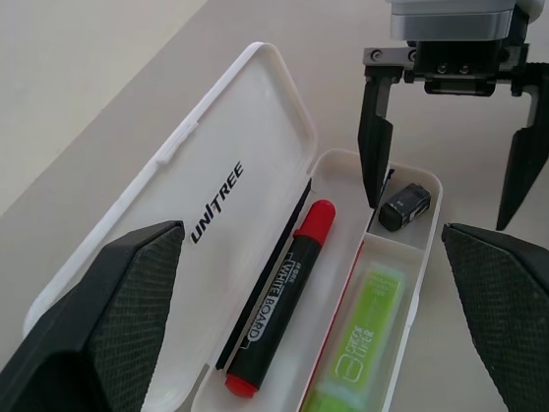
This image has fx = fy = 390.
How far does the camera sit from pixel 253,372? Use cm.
19.8 centimetres

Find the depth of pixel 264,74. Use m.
0.217 metres

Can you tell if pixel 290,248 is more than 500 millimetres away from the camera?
no

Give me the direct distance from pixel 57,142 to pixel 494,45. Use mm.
346 millimetres

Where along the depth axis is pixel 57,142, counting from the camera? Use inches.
13.8 inches

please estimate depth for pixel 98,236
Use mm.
142 millimetres

